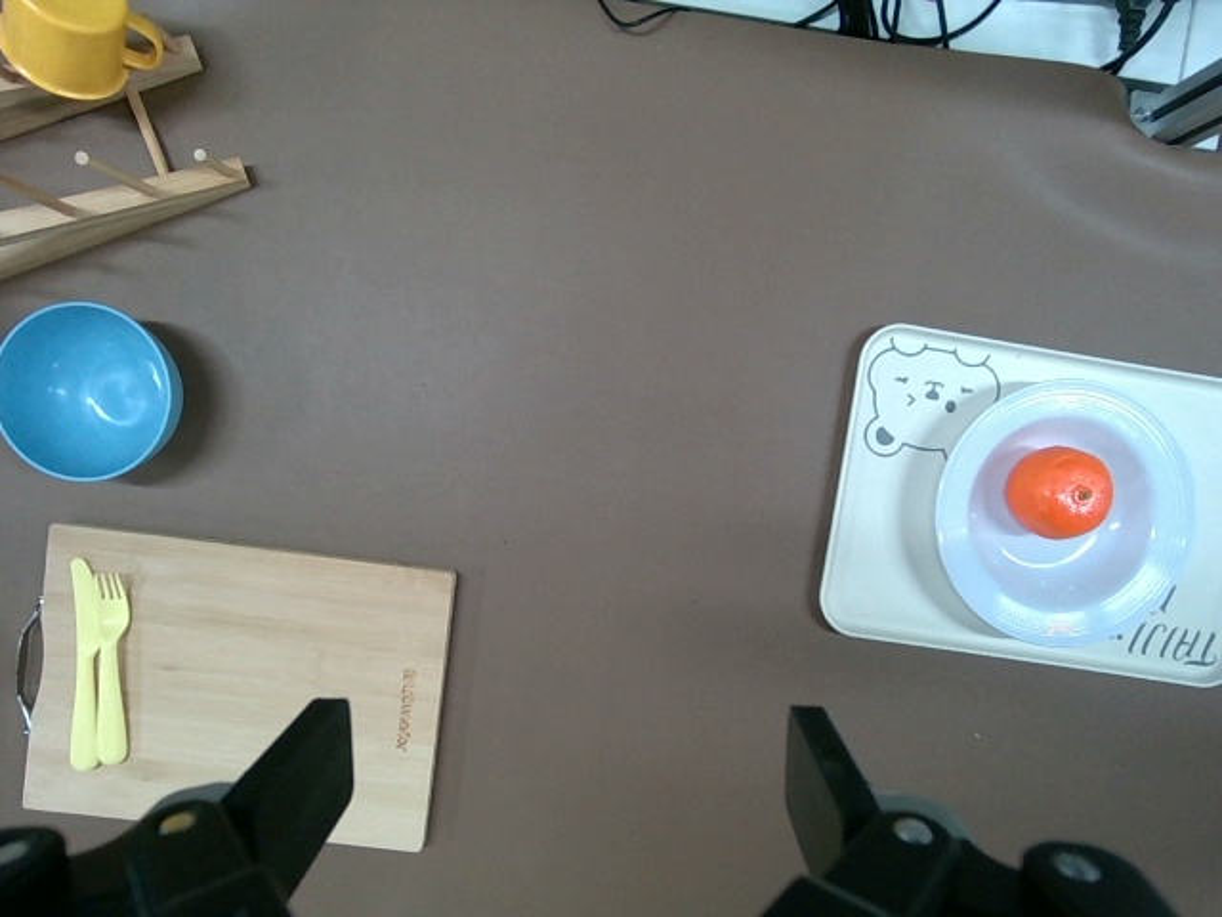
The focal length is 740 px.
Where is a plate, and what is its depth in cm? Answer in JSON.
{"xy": [1146, 574], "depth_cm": 64.1}
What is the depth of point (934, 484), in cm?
63.3
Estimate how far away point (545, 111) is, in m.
0.611
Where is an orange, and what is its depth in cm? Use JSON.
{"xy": [1056, 491], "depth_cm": 58.3}
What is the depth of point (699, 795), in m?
0.635
